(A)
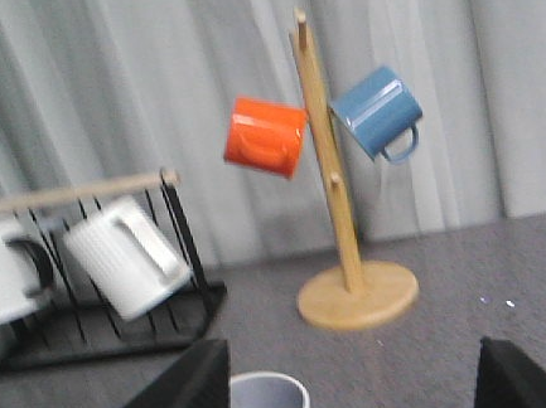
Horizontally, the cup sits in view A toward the left.
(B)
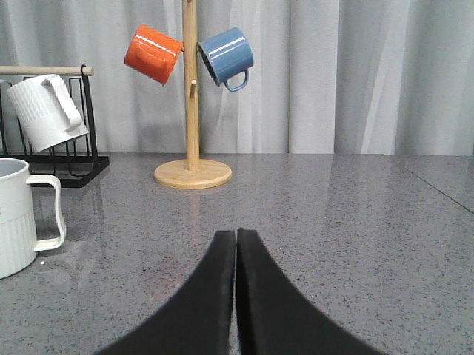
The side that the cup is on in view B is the left.
